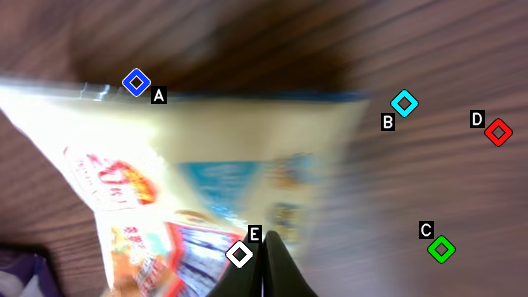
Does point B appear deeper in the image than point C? no
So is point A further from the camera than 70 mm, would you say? yes
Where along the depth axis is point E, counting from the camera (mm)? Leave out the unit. 74
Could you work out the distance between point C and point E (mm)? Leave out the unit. 141
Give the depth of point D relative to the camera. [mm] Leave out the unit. 118
